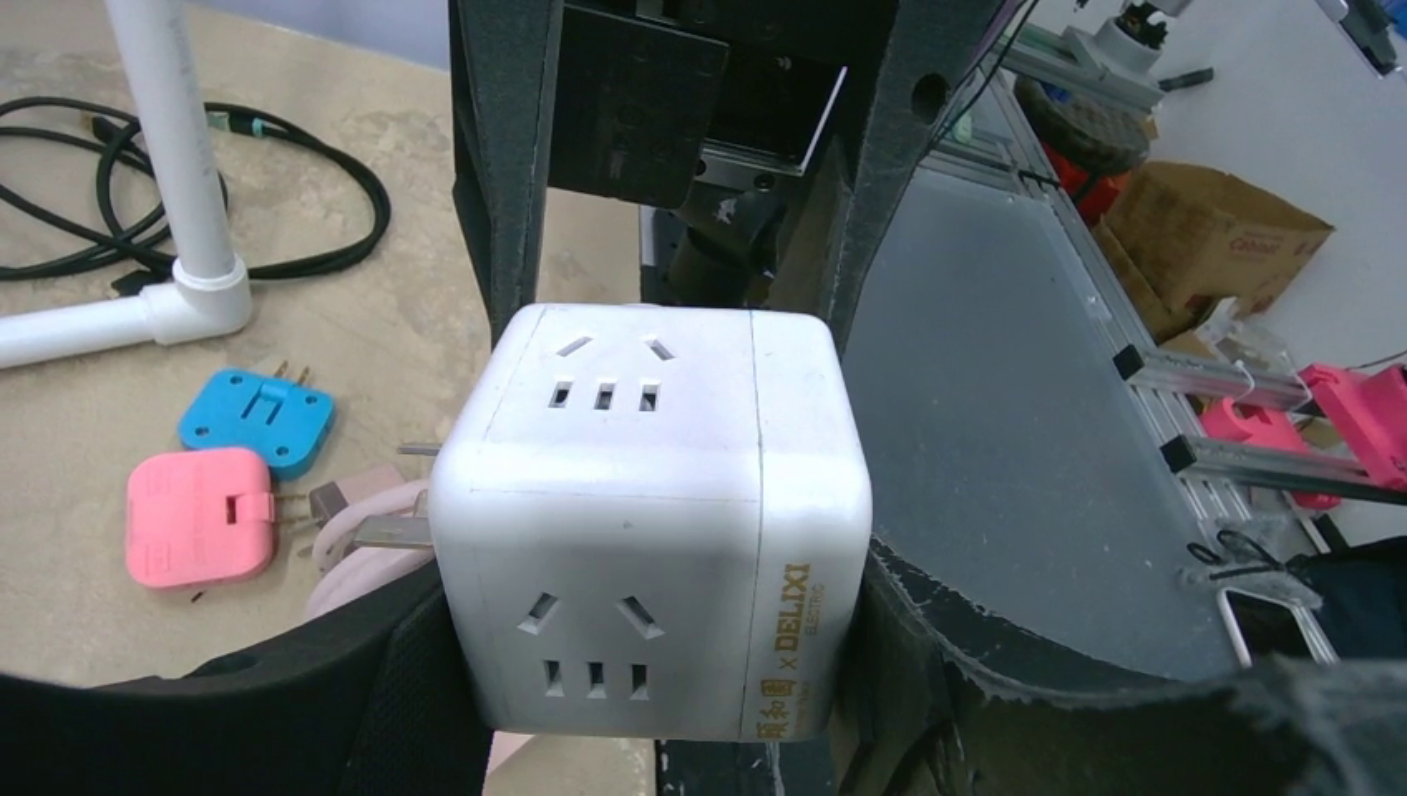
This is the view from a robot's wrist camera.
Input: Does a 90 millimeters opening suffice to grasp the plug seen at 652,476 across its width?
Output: Yes
